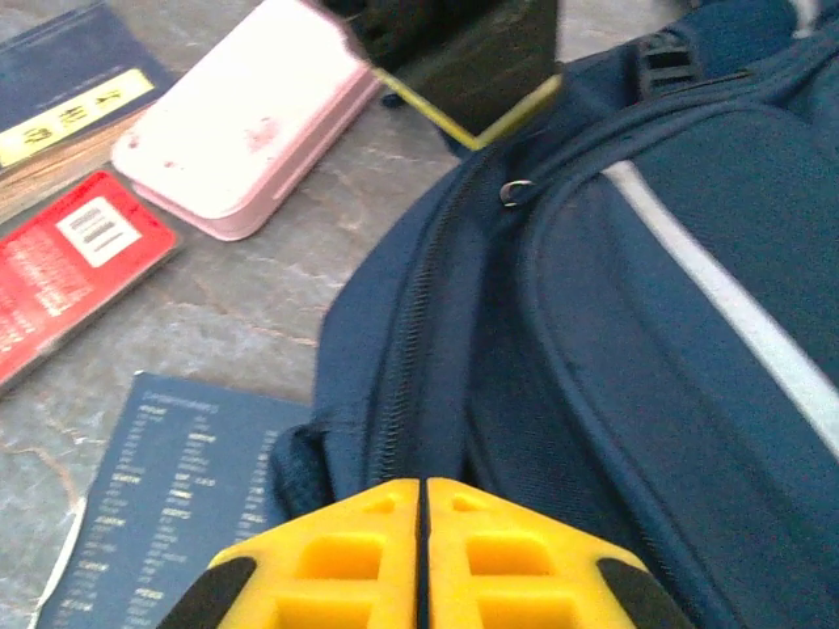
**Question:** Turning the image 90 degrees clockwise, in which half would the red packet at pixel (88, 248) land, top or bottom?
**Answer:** top

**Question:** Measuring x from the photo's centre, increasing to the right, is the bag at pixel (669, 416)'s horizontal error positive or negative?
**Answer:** positive

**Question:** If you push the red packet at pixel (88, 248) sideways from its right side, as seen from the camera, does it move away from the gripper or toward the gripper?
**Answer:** away from the gripper

